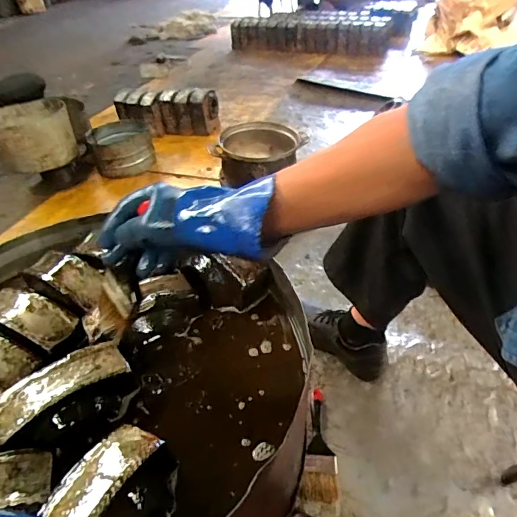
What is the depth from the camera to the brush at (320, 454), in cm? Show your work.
Edges: (319, 388), (319, 502)
Real span parallel to the image plane ≈ 21.5 cm
Span in the image = 502 − 388 = 114 px
Focal length ≈ 400 px
Distance from the camera = focal length × real span ÷ span in the image = 400 × 21.5 ÷ 114 = 75.4 cm
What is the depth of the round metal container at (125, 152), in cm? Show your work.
Edges: (92, 156), (152, 139)
Real span parallel to the image plane ≈ 28.0 cm
Span in the image = √((152 − 92)² + (156 − 139)²) = 62 px
Distance from the camera = focal length × real span ÷ span in the image = 400 × 28.0 ÷ 62 = 180.6 cm
